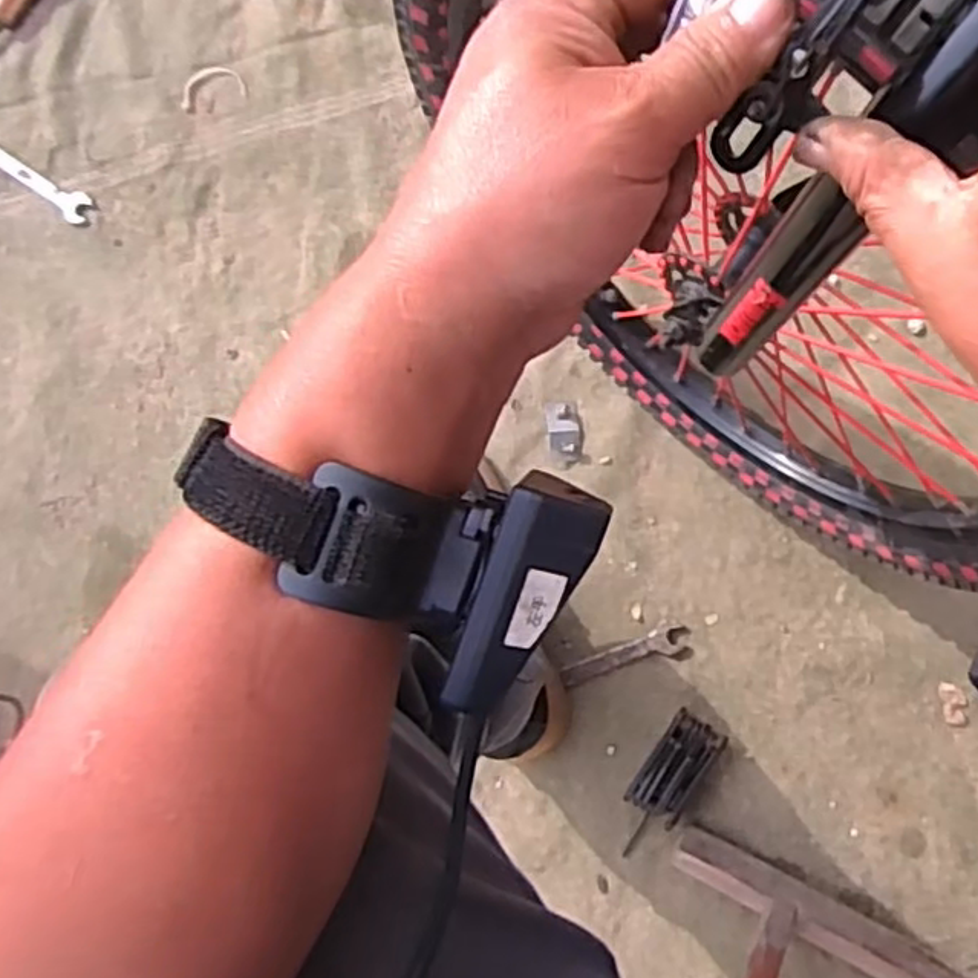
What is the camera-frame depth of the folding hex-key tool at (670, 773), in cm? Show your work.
Edges: (710, 723), (624, 854)
Physical size across the line of sight ≈ 12.4 cm
Size in the image = √((710 - 624)² + (854 - 723)²) = 157 px
Focal length ≈ 930 px
Distance = focal length · physical size / size in the image = 930 · 12.4 / 157 = 73.5 cm
